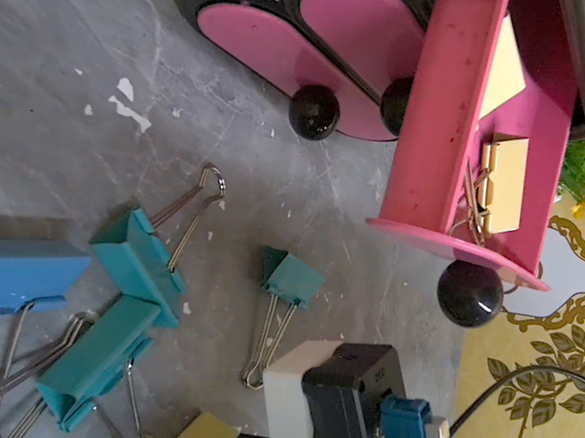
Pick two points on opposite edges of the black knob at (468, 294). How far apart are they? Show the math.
Real span ~ 2.9 cm
Opposite edges: (437, 287), (502, 303)
Apparent span = sqrt((502 - 437)**2 + (303 - 287)**2) = 67 px
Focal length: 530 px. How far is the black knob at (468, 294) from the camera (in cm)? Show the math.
Distance = focal length * real span / apparent span = 530 * 2.9 / 67 = 22.9 cm
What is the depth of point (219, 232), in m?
0.297
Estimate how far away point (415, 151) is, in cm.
18.5
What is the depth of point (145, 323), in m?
0.229
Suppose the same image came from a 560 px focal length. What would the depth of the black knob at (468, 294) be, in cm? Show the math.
Distance = focal length * real span / apparent span = 560 * 2.9 / 67 = 24.2 cm
